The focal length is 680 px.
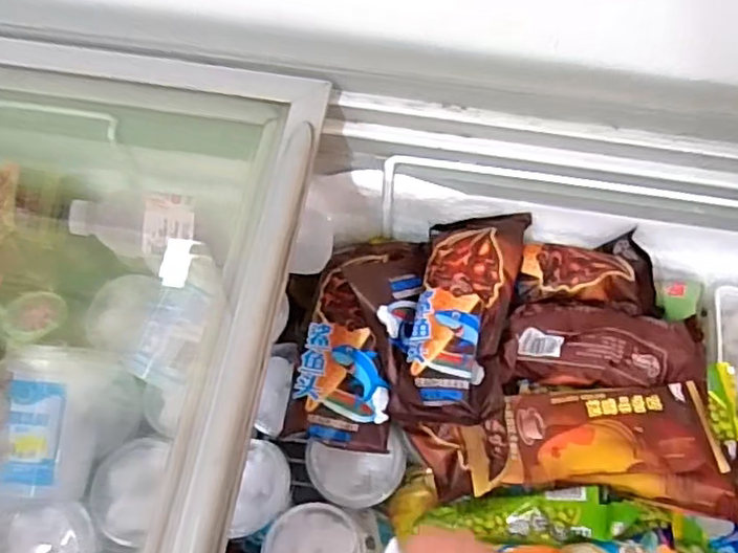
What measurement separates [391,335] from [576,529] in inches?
8.34

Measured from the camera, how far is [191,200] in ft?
2.01

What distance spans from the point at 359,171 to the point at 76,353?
0.940 ft

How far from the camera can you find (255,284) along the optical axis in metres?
0.48

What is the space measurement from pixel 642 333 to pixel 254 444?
356 millimetres

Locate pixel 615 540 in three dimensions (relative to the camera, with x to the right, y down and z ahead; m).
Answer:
(0.192, 0.206, 0.530)

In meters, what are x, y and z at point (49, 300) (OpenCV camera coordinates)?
(-0.302, 0.022, 0.644)

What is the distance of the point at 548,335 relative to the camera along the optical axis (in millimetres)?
596

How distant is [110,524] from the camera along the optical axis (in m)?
0.55

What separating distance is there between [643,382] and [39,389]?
490mm

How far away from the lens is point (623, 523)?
1.705 feet

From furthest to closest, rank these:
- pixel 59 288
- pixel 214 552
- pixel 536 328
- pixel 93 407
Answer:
pixel 59 288 > pixel 536 328 > pixel 93 407 > pixel 214 552

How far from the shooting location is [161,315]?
0.57 metres

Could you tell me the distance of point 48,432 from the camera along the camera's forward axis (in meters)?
0.51

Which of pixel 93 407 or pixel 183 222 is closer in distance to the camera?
pixel 93 407

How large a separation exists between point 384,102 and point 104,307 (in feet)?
1.06

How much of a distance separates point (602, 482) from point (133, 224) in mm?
469

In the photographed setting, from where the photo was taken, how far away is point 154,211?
60.1 centimetres

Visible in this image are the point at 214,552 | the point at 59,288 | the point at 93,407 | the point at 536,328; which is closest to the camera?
the point at 214,552

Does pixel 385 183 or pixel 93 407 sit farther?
pixel 385 183

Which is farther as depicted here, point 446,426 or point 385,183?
point 385,183

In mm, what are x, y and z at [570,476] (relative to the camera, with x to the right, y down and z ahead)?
(157, 155, 529)

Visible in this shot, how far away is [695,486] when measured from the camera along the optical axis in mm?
548
